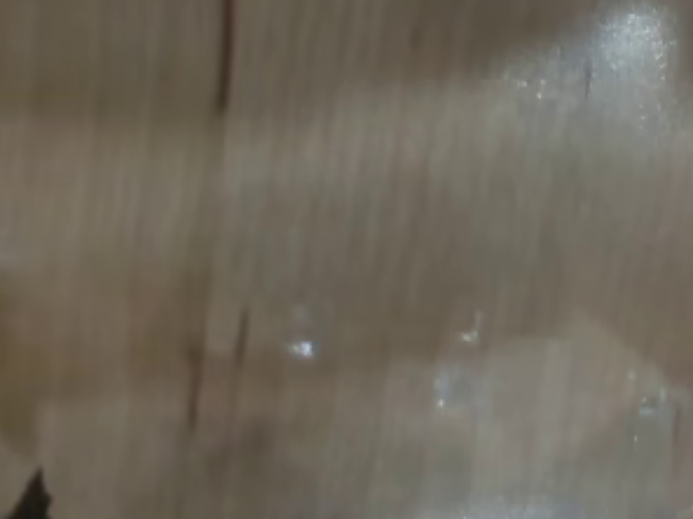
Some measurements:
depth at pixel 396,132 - 6.5 inches
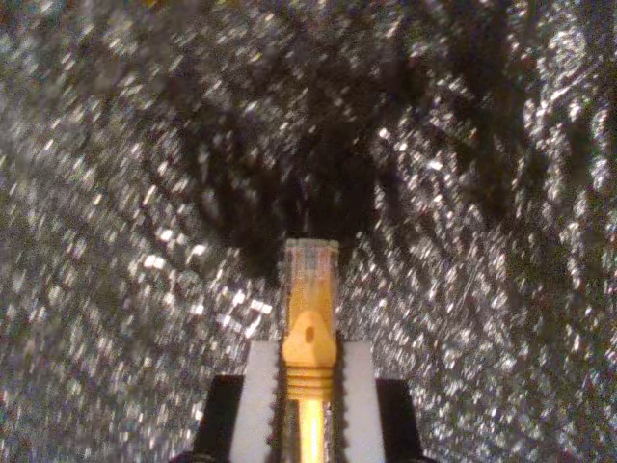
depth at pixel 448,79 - 5.5 inches
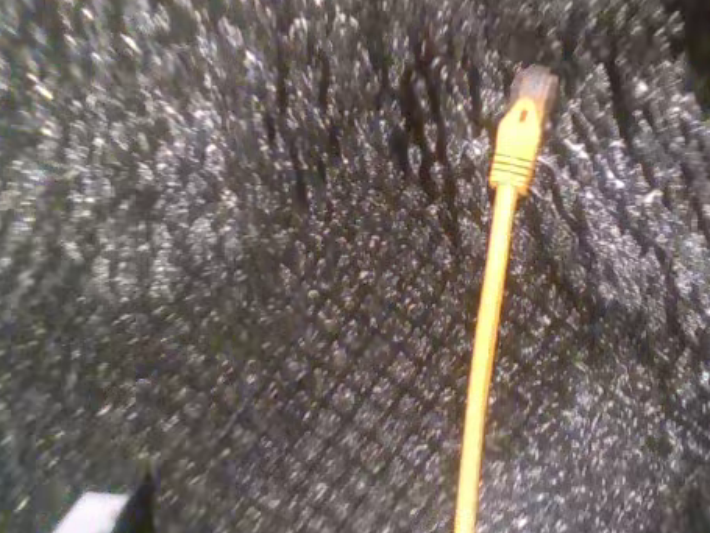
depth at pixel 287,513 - 11.5 inches
